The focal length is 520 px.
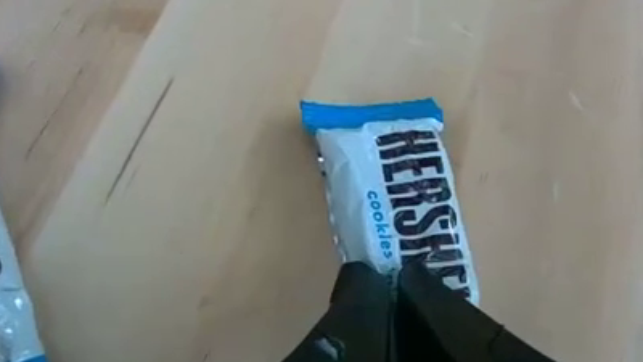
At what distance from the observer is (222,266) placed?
0.390 ft

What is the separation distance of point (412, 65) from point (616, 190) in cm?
6.2

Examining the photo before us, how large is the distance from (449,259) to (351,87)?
0.055 meters

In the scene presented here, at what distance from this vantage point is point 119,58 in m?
0.143

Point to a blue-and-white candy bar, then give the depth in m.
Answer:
(393, 198), 0.112 m

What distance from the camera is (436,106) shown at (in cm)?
13.0

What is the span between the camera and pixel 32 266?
11.9 centimetres

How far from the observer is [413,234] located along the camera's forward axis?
10.9cm

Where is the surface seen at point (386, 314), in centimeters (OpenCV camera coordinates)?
(1.0, 2.1, 8.3)

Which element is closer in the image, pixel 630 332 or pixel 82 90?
pixel 630 332

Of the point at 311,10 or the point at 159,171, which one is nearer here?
the point at 159,171

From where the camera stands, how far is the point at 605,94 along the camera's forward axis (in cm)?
13.9

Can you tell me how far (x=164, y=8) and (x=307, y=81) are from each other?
4.6 centimetres

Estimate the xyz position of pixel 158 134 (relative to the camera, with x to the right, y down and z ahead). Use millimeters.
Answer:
(-40, -11, 133)

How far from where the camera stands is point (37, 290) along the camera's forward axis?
0.383 feet

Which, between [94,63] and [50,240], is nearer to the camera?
[50,240]

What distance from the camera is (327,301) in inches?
4.55

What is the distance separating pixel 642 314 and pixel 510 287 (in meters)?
0.031
